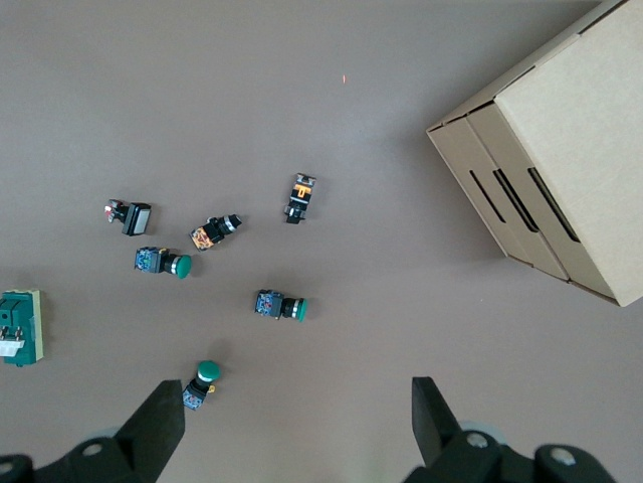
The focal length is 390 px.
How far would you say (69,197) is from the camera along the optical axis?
615mm

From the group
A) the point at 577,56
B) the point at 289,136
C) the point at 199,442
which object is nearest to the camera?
the point at 577,56

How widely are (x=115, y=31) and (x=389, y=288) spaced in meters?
0.575

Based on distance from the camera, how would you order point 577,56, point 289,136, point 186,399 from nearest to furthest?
point 577,56, point 289,136, point 186,399

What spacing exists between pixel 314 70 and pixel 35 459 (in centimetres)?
82.7

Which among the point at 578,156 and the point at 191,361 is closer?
the point at 578,156

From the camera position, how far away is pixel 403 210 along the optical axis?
2.022 feet

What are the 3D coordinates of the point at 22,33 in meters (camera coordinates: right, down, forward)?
(-0.448, -0.311, 0.575)

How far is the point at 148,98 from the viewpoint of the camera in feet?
1.933

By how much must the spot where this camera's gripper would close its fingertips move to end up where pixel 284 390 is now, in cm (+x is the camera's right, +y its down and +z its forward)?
(-5.7, 19.5, 50.6)

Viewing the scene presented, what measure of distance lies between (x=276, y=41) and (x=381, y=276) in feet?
1.290

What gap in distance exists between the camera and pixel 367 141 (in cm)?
59.8

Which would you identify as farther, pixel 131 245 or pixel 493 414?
pixel 493 414

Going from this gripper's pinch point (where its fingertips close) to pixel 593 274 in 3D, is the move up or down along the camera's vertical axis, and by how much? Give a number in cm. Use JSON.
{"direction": "up", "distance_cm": 2.8}

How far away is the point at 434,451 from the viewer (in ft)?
0.390

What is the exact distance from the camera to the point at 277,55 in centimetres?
57.8

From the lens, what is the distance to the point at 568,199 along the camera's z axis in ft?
1.185

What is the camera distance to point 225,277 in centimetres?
63.6

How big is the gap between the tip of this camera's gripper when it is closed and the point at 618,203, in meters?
0.361

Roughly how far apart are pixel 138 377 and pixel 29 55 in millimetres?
535

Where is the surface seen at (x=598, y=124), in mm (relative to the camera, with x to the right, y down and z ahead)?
(249, -108, 349)

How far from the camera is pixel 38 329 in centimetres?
64.5

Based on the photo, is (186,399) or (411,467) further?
(411,467)

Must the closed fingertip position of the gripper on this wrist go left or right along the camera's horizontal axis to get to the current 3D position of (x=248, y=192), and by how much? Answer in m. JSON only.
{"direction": "left", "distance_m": 0.108}

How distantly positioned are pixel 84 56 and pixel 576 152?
0.663 m

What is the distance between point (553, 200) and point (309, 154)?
34.9 centimetres

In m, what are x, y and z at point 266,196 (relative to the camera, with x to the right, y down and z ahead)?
(-0.090, -0.073, 0.614)
